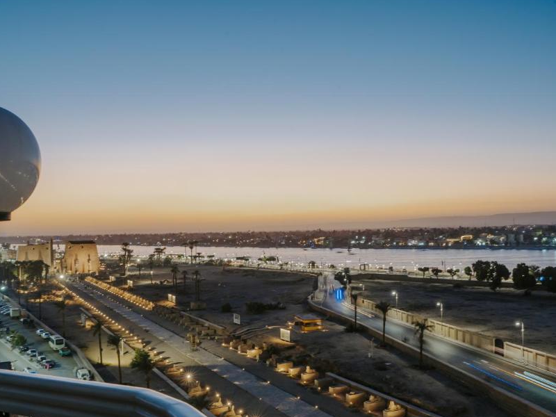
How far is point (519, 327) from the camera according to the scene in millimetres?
34761

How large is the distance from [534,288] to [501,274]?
13.3ft

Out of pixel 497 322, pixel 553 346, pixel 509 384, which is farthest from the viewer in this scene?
pixel 497 322

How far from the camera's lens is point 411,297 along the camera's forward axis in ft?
165

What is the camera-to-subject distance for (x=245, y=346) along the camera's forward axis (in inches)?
1142

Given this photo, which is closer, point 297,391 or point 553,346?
point 297,391

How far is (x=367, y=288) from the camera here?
57068 mm

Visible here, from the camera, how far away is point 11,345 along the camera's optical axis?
3180 cm

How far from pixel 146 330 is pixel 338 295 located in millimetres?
20370

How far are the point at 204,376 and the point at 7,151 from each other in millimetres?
23085

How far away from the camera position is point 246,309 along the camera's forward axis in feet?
150

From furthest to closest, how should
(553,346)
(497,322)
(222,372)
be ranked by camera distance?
(497,322) → (553,346) → (222,372)

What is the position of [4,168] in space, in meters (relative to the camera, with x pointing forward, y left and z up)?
(2.09, 1.22, 0.18)

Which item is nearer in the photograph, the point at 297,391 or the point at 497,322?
the point at 297,391

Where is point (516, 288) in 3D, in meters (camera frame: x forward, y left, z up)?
(53.05, -26.16, -8.86)

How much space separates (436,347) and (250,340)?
11.8m

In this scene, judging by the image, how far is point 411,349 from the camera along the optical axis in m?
25.6

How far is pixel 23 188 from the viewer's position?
2.18 meters

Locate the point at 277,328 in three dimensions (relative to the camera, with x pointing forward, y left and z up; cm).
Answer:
(3531, 4, -895)

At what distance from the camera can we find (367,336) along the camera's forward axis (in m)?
30.8

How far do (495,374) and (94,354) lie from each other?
2314 centimetres

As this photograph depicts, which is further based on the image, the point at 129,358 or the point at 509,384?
the point at 129,358

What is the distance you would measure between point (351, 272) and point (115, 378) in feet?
177
